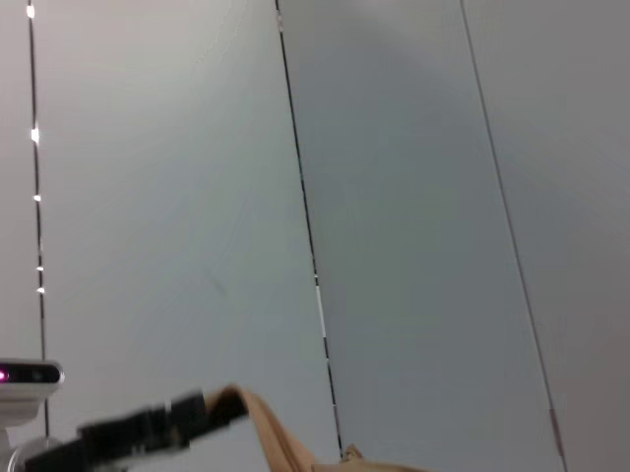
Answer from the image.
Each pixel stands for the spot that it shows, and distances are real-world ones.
Measure how far the spot at (431,381) and the spot at (276,103) are from each other.
54.9 cm
Estimate depth: the spot at (20,44).
84.9 cm
How far apart are the spot at (426,20) and the spot at (297,108) in real space, point to point?
32.1 cm
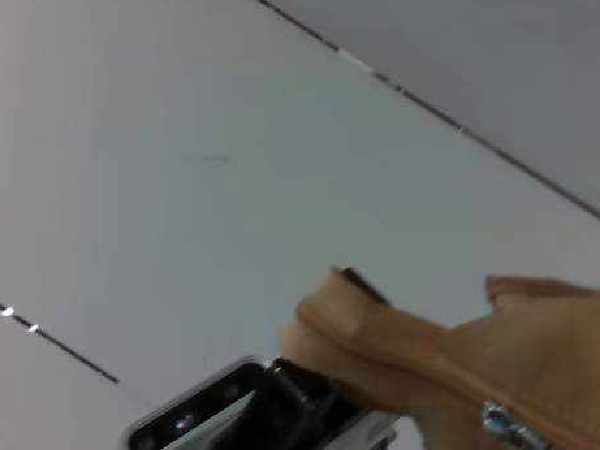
Measure how far the spot at (190,55) and the spot at (289,94) are from each other.
11.2 cm
Estimate depth: the spot at (289,94).
83.7 cm
How far apart are the spot at (454,14) and the spot at (428,138) in real space, point to point?
18.8 cm
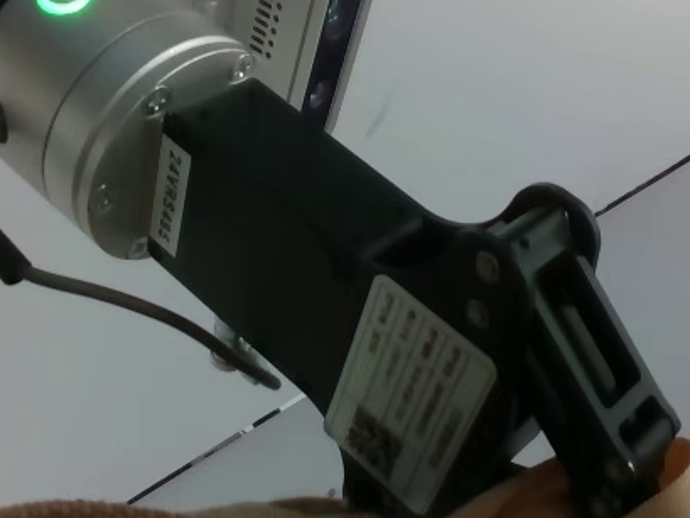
Measure how far the spot at (684,196) and the spot at (564,147) are from each other.
11.3 cm
Estimate depth: the spot at (611,417).
19.6 cm
How far apart are the spot at (611,417) and the spot at (264,466) in real space, point to point?
58.8 cm
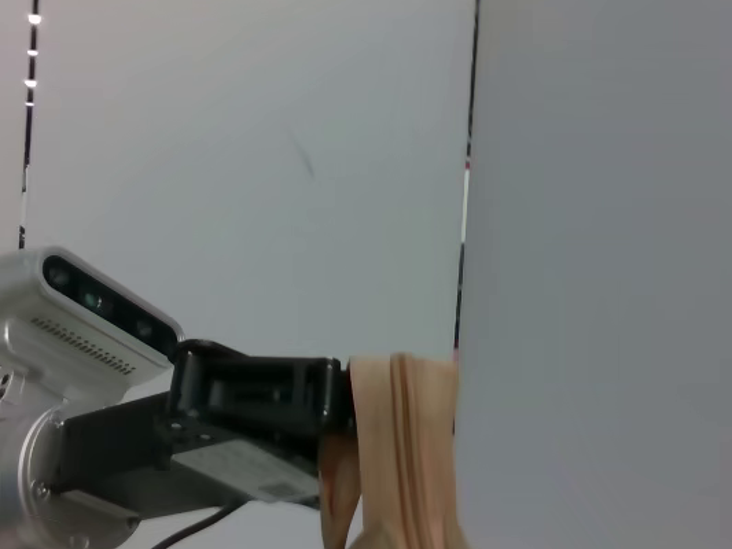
Measure how far the spot at (146,172) and the spot at (626,67) are from each other.
41.1 cm
Estimate depth: the spot at (495,253).
79.5 cm
How far apart are the spot at (51,353) and the spot at (339,529) in real space, point to point?
18.3 cm
